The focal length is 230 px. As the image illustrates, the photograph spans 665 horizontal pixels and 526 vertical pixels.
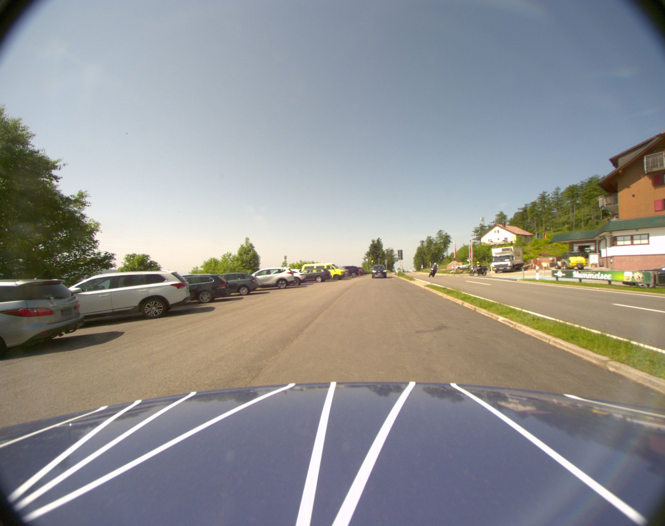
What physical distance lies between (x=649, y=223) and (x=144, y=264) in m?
53.0

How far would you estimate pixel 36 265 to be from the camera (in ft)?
31.7

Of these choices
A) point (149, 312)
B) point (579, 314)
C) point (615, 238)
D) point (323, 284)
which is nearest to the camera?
point (579, 314)

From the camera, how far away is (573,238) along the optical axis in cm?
3713

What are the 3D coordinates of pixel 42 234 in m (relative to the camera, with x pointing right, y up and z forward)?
(-13.64, 1.44, 10.96)

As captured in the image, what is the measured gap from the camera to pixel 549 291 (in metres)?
12.1

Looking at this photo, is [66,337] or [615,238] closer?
[66,337]

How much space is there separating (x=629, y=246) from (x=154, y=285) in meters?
45.5

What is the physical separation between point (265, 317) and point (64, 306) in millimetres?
4813

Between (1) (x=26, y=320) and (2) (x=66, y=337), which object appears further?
(2) (x=66, y=337)

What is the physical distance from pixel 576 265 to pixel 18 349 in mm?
45021

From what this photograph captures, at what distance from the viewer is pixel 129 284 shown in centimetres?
781

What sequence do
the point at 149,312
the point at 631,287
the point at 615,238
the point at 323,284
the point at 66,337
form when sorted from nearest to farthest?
the point at 66,337 < the point at 149,312 < the point at 631,287 < the point at 323,284 < the point at 615,238

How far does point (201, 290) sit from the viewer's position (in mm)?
11402

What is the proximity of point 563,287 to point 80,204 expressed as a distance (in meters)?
26.5

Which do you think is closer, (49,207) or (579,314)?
(579,314)

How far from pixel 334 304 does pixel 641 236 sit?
3961 centimetres

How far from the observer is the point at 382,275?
2770 cm

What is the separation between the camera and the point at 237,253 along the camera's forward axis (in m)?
24.7

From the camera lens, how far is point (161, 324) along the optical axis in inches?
298

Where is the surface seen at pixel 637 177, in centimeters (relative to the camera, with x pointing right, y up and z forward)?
(3606, 1042, 2771)

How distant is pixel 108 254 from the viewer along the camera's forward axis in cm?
1551

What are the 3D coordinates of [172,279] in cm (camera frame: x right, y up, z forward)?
(-596, -49, 864)
